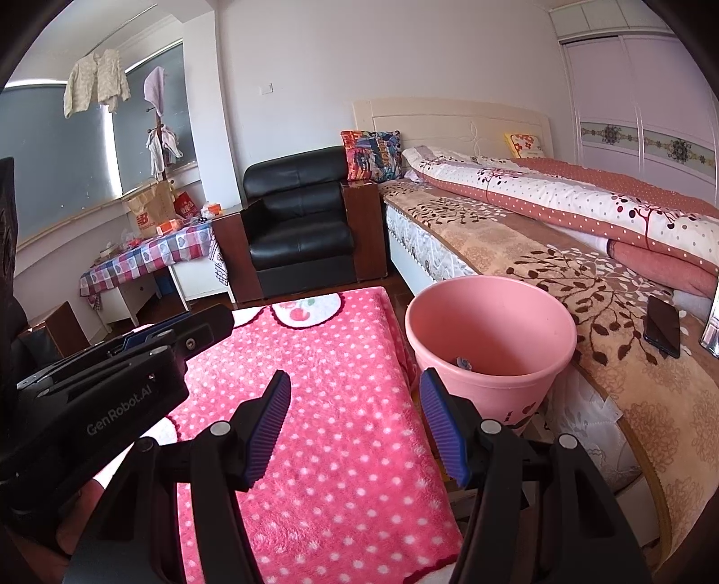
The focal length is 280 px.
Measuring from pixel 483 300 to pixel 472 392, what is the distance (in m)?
0.200

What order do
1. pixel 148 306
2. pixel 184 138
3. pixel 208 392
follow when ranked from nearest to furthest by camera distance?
pixel 208 392 → pixel 184 138 → pixel 148 306

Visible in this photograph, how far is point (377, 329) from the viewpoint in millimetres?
367

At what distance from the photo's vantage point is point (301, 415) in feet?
0.889

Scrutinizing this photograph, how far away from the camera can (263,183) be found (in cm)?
170.0

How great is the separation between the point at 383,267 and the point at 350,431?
1.339 metres

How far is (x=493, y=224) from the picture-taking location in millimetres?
663

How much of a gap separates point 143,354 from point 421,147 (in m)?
1.828

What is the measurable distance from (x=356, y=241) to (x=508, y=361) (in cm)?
113.8

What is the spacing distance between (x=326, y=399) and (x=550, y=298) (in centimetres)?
32.5

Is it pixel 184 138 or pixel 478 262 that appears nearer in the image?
pixel 478 262

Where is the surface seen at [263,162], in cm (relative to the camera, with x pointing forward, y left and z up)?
(172.5, 67.8, 102.4)

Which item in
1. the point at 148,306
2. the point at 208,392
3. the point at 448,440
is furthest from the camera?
the point at 148,306

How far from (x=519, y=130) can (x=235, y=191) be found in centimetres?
234.2

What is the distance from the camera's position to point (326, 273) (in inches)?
59.07

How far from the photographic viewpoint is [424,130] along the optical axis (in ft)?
5.457

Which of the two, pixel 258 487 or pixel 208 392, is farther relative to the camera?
pixel 208 392

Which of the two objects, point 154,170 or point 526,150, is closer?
point 154,170

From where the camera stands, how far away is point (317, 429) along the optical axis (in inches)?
10.00

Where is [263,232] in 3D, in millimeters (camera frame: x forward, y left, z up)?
(1526, 552, 430)

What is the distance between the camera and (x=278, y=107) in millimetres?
1589

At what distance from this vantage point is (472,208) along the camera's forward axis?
830mm

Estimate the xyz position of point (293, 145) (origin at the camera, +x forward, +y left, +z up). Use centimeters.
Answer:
(174.4, 46.8, 116.2)
